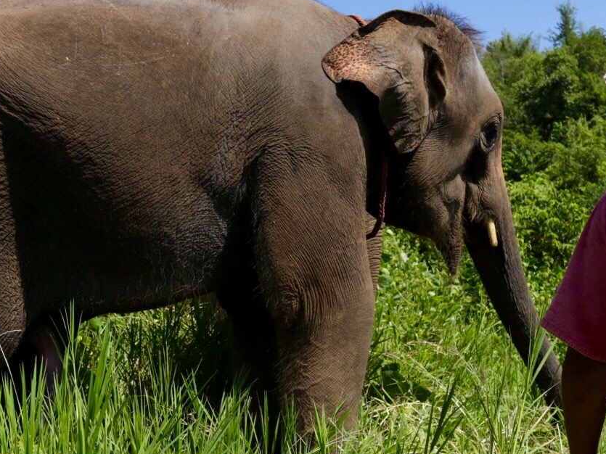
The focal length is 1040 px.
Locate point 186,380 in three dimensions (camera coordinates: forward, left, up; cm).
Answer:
(456, 52, -68)

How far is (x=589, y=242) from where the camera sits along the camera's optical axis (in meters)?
2.43

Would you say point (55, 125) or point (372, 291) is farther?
point (372, 291)

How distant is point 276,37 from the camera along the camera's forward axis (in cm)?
395

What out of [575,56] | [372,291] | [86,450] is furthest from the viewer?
[575,56]

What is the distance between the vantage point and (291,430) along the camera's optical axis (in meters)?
3.97

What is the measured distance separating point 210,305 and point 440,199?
137 cm

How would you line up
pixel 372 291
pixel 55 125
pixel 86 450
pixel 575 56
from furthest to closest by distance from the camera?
1. pixel 575 56
2. pixel 372 291
3. pixel 55 125
4. pixel 86 450

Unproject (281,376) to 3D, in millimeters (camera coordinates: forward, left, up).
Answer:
(4039, 82, -585)

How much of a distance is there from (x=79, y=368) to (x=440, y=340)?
220 centimetres

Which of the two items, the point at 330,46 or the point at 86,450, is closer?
the point at 86,450

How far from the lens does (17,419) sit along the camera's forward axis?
310 centimetres

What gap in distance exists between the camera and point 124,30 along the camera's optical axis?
372cm

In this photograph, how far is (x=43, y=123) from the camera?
354cm

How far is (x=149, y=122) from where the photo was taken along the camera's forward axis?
3676 mm

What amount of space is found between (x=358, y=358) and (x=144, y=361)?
4.32 feet

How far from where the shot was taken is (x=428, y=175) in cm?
445

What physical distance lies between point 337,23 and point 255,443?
5.82 ft

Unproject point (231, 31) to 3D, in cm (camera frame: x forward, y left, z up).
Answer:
(388, 26, 72)

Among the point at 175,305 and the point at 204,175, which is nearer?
the point at 204,175

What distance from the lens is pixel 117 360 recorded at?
179 inches

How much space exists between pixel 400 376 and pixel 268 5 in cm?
218

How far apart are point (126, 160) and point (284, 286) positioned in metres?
0.75
